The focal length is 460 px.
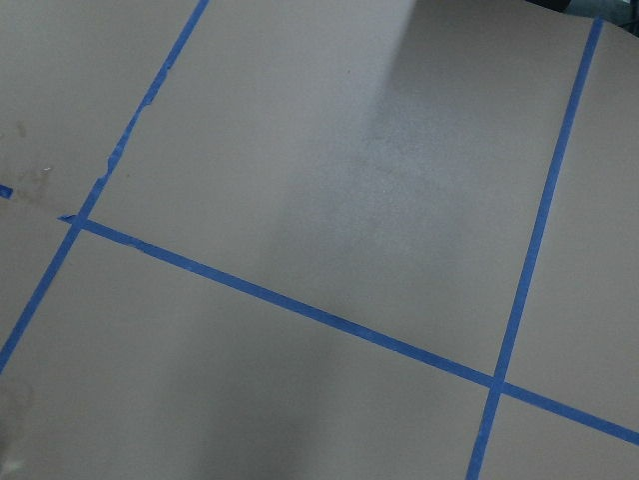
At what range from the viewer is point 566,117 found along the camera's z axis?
0.468m

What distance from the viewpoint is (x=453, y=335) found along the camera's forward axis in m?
0.408

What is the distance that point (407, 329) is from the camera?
40.8 cm

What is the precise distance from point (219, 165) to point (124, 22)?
193 mm

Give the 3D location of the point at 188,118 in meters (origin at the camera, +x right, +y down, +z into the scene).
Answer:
(-0.131, -0.118, 0.455)

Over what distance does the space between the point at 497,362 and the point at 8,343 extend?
0.423 metres

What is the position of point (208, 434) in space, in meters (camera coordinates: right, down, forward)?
(-0.093, 0.162, 0.381)

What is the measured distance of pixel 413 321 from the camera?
410mm

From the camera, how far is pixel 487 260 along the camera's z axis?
1.400 ft

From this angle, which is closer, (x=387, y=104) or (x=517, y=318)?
(x=517, y=318)

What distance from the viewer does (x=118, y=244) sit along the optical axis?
42.0cm

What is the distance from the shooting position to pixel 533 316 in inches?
16.33

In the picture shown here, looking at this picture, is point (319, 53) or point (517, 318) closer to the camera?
point (517, 318)

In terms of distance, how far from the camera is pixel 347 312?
41.0 cm

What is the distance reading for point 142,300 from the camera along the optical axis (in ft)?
1.337

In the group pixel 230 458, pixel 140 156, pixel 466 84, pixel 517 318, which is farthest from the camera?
pixel 466 84

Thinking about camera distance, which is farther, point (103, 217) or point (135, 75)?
point (135, 75)

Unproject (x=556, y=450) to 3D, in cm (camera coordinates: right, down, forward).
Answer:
(19.8, 17.8, 38.6)

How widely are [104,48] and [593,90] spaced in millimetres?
507

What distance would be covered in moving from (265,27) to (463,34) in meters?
0.211

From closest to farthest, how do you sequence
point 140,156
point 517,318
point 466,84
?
point 517,318 < point 140,156 < point 466,84

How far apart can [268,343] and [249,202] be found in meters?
0.131

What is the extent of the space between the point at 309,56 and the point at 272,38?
4.4cm
